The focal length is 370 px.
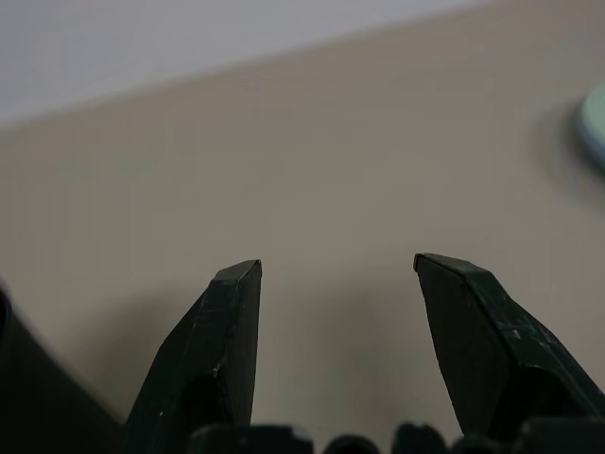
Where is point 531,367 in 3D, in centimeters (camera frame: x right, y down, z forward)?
(3.7, 2.3, 6.0)

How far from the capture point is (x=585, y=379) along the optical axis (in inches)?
2.39

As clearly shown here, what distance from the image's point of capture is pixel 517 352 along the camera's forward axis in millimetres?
62

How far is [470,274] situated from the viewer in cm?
7.9

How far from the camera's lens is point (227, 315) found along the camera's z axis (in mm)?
68

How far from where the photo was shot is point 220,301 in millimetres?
72

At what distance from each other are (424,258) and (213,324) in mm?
63

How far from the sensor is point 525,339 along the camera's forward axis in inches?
2.51

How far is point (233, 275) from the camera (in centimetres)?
8.2

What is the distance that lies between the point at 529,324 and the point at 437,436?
0.089ft

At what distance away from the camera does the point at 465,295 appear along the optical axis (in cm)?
7.6

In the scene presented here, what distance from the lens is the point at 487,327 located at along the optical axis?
6.7 cm

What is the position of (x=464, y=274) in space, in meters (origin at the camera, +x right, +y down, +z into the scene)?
(0.034, 0.010, 0.079)

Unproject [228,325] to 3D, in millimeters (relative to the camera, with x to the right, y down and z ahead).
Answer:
(-13, 17, 66)
